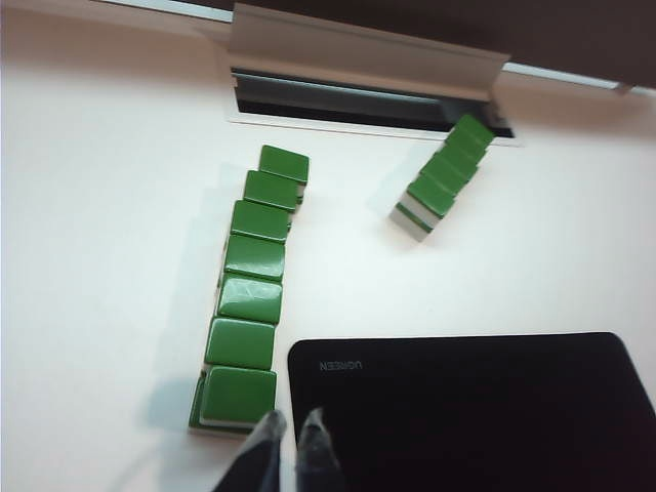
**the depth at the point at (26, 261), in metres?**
about 0.333 metres

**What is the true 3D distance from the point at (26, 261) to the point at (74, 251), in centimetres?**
about 3.1 centimetres

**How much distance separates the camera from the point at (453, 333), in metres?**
about 0.429 metres

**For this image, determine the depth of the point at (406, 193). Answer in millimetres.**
about 447 millimetres

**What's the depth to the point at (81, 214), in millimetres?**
about 366 millimetres

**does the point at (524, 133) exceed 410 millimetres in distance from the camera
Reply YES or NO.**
YES

